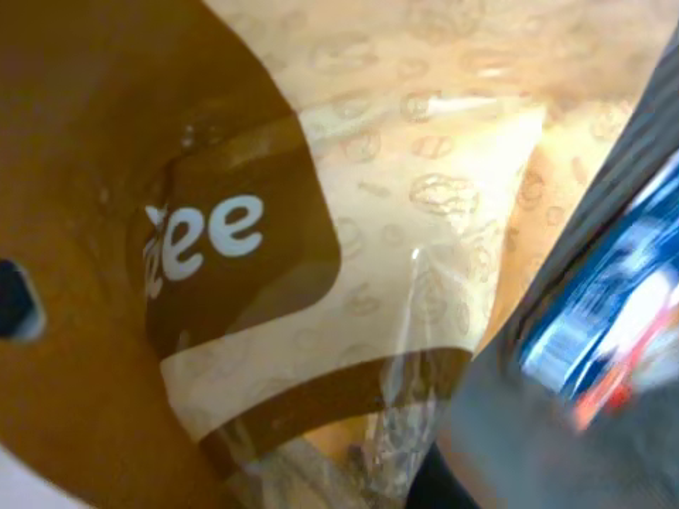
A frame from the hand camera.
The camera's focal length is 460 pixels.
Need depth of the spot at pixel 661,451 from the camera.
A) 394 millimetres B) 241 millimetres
A) 394 millimetres
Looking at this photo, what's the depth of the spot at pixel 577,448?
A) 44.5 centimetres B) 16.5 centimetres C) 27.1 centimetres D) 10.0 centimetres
A) 44.5 centimetres
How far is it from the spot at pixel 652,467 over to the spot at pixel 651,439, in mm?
24 millimetres.
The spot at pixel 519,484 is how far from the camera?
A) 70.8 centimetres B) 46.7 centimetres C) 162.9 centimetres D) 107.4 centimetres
B) 46.7 centimetres
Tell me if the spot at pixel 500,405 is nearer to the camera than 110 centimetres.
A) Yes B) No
A) Yes
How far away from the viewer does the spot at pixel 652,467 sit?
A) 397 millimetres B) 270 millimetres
A) 397 millimetres
